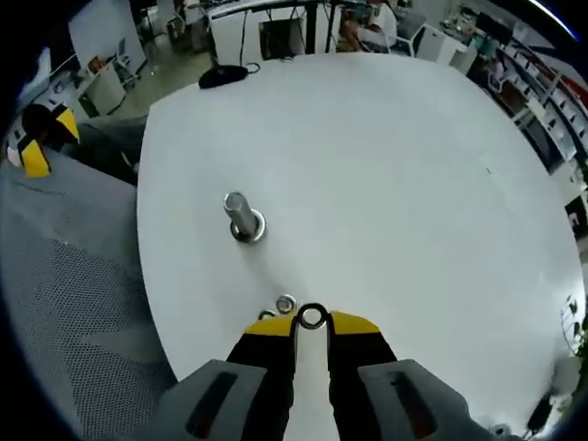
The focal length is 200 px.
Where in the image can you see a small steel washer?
[312,317]

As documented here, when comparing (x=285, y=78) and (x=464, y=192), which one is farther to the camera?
(x=285, y=78)

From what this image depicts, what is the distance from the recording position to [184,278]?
7.71 inches

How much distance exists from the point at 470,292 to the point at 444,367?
0.101 metres

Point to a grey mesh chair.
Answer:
(67, 310)

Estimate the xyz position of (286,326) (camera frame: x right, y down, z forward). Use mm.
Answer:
(-4, 51, 90)

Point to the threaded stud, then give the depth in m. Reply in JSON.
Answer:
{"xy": [239, 214], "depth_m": 0.159}

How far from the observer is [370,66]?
398 millimetres

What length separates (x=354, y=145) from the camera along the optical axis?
0.877 feet

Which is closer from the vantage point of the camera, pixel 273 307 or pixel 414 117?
pixel 273 307

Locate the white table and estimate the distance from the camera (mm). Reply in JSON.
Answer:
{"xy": [396, 185], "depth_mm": 240}

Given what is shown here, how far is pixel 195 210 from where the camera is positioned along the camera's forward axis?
0.750ft

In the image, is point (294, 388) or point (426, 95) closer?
point (294, 388)

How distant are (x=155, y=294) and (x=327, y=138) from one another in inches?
11.88

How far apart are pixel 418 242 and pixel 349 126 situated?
0.197 m

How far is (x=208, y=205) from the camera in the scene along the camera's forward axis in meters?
0.231

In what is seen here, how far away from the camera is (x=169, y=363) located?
0.505 ft

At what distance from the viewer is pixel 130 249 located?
0.211 metres

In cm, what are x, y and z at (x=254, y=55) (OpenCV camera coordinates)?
(-42.0, -165.9, 154.2)

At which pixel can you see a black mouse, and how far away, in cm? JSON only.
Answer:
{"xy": [221, 75], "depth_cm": 34.2}

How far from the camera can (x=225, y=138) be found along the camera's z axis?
0.277 m

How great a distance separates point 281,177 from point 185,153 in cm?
16.2

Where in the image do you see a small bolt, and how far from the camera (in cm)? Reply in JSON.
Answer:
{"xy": [285, 304], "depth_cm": 18.4}
